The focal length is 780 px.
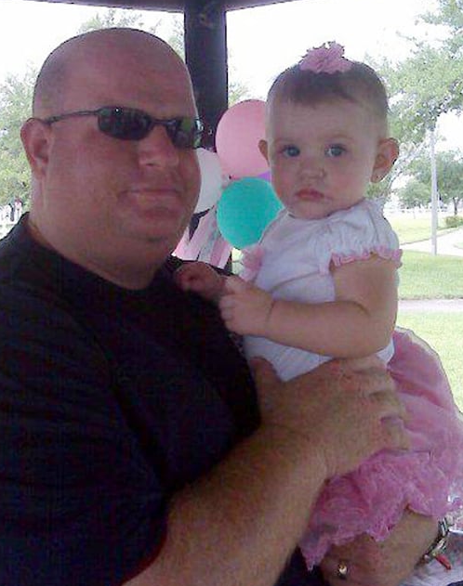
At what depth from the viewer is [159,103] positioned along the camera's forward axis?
1436 millimetres

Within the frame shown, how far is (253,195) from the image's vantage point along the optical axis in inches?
107

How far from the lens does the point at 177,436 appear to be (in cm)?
118

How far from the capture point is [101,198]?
54.0 inches

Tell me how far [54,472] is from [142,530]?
0.14 m

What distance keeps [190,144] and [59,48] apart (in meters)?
0.29

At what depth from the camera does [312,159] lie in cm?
153

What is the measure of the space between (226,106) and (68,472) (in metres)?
2.24

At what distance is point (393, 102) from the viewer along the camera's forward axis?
4.67 m

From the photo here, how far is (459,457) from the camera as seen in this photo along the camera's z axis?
5.29ft

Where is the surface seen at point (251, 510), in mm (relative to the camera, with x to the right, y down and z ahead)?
(28, 305, 1091)

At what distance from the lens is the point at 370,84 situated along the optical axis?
155 centimetres

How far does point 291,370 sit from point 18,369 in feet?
2.15

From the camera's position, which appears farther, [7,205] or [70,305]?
[7,205]

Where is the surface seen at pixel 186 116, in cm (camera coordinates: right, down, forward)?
(-9, -33, 149)

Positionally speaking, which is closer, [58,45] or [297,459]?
[297,459]

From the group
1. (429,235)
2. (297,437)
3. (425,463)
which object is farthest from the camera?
(429,235)

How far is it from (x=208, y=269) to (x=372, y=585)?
0.70 m

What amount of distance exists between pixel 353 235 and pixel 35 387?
0.70 metres

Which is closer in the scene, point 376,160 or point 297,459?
point 297,459

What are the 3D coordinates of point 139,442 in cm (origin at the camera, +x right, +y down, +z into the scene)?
(-13, 22, 114)

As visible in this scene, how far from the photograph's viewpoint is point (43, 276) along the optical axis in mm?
1216

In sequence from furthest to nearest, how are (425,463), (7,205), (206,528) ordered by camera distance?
(7,205), (425,463), (206,528)
